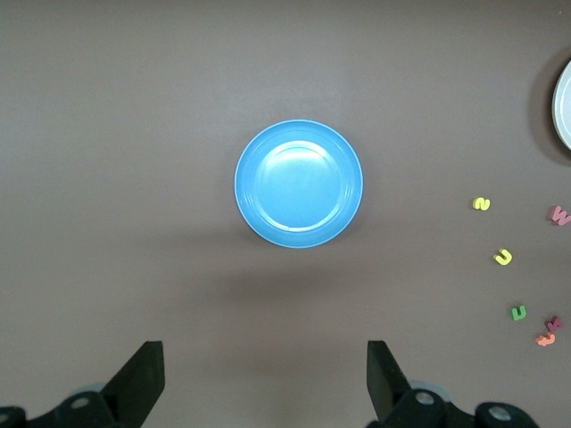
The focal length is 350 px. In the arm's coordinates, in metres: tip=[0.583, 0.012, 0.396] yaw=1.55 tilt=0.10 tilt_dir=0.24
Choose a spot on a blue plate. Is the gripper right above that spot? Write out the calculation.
Blue plate: at (298, 182)
Where the gripper would land: (275, 211)
Offset right in the image ≈ 0.037 m
Offset up in the image ≈ 0.046 m
Image right, in the arm's axes = (cos(yaw), sin(yaw)) = (cos(1.55), sin(1.55)) = (0.021, 1.000)
Image up, in the arm's axes = (-sin(yaw), cos(yaw)) = (-1.000, 0.021)
Move = offset right * image right + offset up * image up = 0.037 * (0.021, 1.000) + 0.046 * (-1.000, 0.021) = (-0.045, 0.038) m
Target = tip + move = (0.583, 0.012) + (-0.045, 0.038) = (0.538, 0.050) m
Distance to move = sqrt((-0.045)^2 + 0.038^2) = 0.059 m
Lined up (within 0.02 m)? 0.059 >= 0.02, so no
